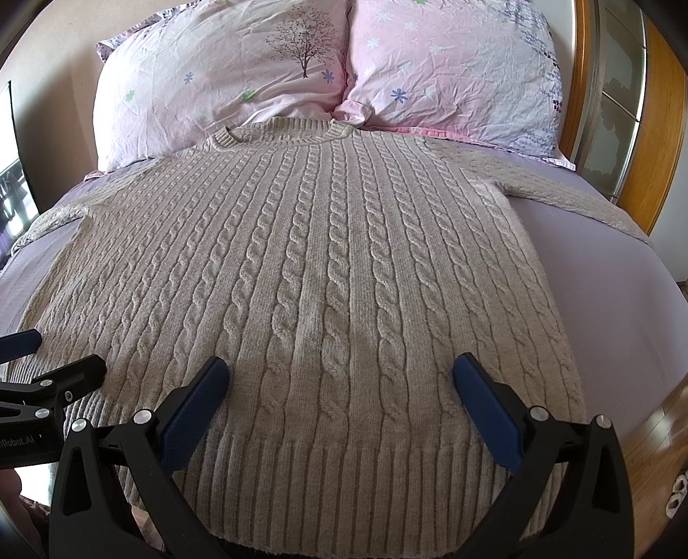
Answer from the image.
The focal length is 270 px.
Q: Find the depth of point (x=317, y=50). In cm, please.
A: 31.9 cm
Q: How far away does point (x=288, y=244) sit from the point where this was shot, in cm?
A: 17.5 cm
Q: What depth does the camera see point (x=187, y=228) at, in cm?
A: 19.2 cm
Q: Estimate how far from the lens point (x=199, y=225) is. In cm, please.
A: 19.5 cm
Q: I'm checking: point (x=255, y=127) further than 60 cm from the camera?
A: No
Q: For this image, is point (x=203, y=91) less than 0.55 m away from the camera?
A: Yes
